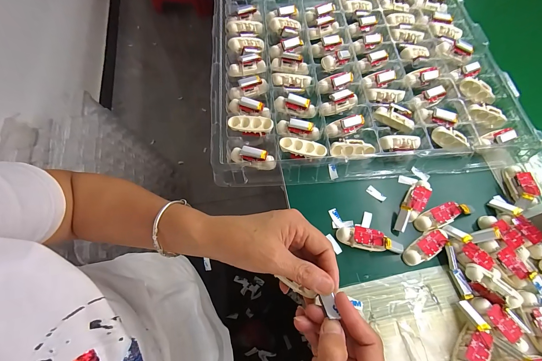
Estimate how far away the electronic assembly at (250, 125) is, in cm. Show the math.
Opposite edges: (226, 124), (273, 127)
Real size ~ 6.8 cm
Apparent size = sqrt((273 - 226)**2 + (127 - 124)**2) = 47 px
Focal length ~ 260 px
Distance = focal length * real size / apparent size = 260 * 6.8 / 47 = 37.6 cm
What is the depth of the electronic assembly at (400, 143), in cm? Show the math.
Opposite edges: (380, 144), (421, 142)
Real size ~ 5.8 cm
Apparent size = sqrt((421 - 380)**2 + (144 - 142)**2) = 41 px
Distance = focal length * real size / apparent size = 260 * 5.8 / 41 = 36.8 cm
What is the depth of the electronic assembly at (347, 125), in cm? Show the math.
Opposite edges: (326, 133), (364, 120)
Real size ~ 6.0 cm
Apparent size = sqrt((364 - 326)**2 + (133 - 120)**2) = 40 px
Distance = focal length * real size / apparent size = 260 * 6.0 / 40 = 39.0 cm
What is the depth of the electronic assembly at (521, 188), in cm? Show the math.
Opposite edges: (506, 167), (531, 207)
Real size ~ 6.4 cm
Apparent size = sqrt((531 - 506)**2 + (207 - 167)**2) = 47 px
Distance = focal length * real size / apparent size = 260 * 6.4 / 47 = 35.4 cm
